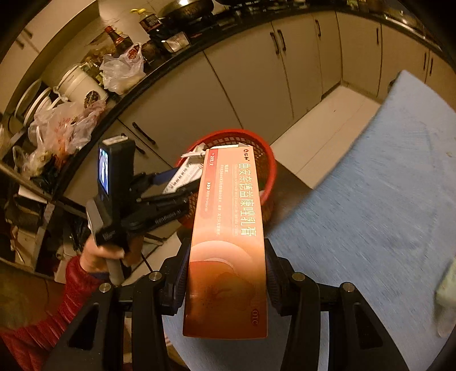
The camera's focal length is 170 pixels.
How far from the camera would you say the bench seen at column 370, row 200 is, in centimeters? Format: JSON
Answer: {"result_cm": 12.9}
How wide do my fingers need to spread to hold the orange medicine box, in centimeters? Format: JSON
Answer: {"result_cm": 4.5}
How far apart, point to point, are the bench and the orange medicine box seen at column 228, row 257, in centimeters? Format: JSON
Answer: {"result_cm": 15.0}
